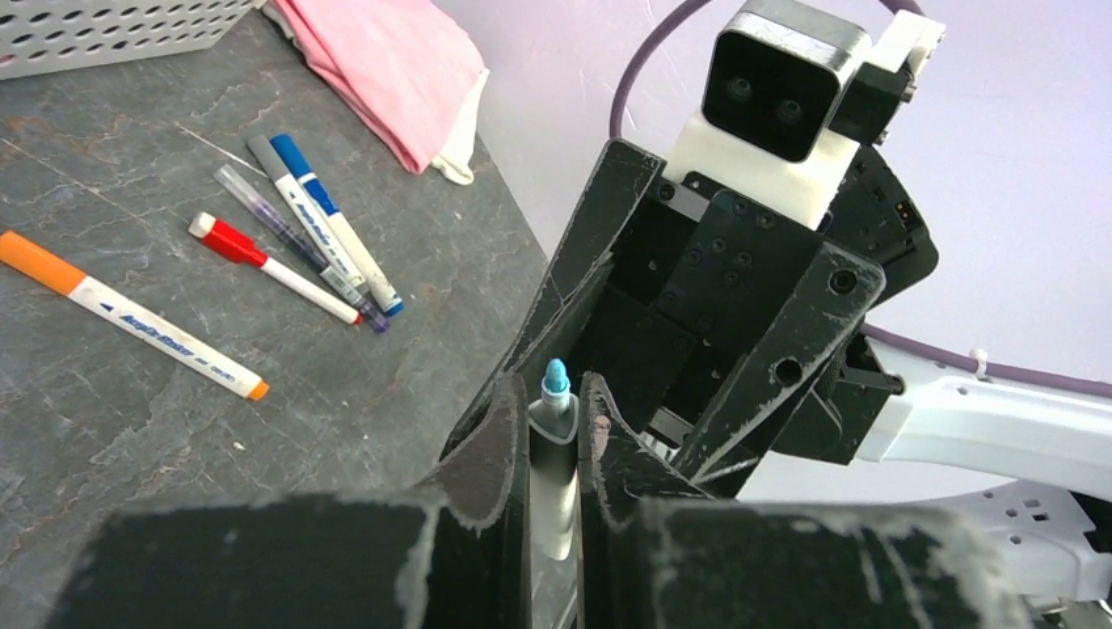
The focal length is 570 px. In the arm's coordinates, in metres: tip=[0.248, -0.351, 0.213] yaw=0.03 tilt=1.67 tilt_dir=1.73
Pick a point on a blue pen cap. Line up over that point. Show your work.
Blue pen cap: pixel (283, 143)
Spot straight below the gripper: (164, 589)
Error right in the picture ≈ -0.073 m (measured in the arm's xy plane; from this camera angle, the point appears right of the landing spot)
Error up in the picture ≈ 0.263 m
Picture right, in the arm's axes = (cos(yaw), sin(yaw)) = (cos(0.03), sin(0.03)) = (1.000, 0.030)
Picture up, in the arm's axes = (-sin(yaw), cos(yaw)) = (-0.030, 1.000)
Move = error right × picture right + error up × picture up = -0.073 × (1.000, 0.030) + 0.263 × (-0.030, 1.000) = (-0.081, 0.261) m
New position = tip + move = (0.248, -0.351) + (-0.081, 0.261) = (0.167, -0.090) m
Length of the move = √((-0.081)² + 0.261²) = 0.273 m
Lined up already (within 0.02 m)? 0.273 ≥ 0.02, so no
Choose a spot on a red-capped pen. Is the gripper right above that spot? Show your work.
Red-capped pen: pixel (218, 235)
Spot straight below the gripper: (164, 589)
Error right in the picture ≈ -0.068 m (measured in the arm's xy plane; from this camera angle, the point appears right of the landing spot)
Error up in the picture ≈ 0.162 m
Picture right, in the arm's axes = (cos(yaw), sin(yaw)) = (cos(0.03), sin(0.03)) = (1.000, 0.030)
Picture up, in the arm's axes = (-sin(yaw), cos(yaw)) = (-0.030, 1.000)
Move = error right × picture right + error up × picture up = -0.068 × (1.000, 0.030) + 0.162 × (-0.030, 1.000) = (-0.073, 0.160) m
New position = tip + move = (0.248, -0.351) + (-0.073, 0.160) = (0.175, -0.191) m
Length of the move = √((-0.073)² + 0.160²) = 0.176 m
Lined up (within 0.02 m)? 0.176 ≥ 0.02, so no
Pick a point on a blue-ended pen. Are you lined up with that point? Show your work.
Blue-ended pen: pixel (383, 294)
Spot straight below the gripper: (164, 589)
Error right in the picture ≈ 0.034 m
Error up in the picture ≈ 0.211 m
Picture right, in the arm's axes = (cos(yaw), sin(yaw)) = (cos(0.03), sin(0.03)) = (1.000, 0.030)
Picture up, in the arm's axes = (-sin(yaw), cos(yaw)) = (-0.030, 1.000)
Move = error right × picture right + error up × picture up = 0.034 × (1.000, 0.030) + 0.211 × (-0.030, 1.000) = (0.028, 0.212) m
New position = tip + move = (0.248, -0.351) + (0.028, 0.212) = (0.276, -0.139) m
Length of the move = √(0.028² + 0.212²) = 0.214 m
Lined up (within 0.02 m)? 0.214 ≥ 0.02, so no
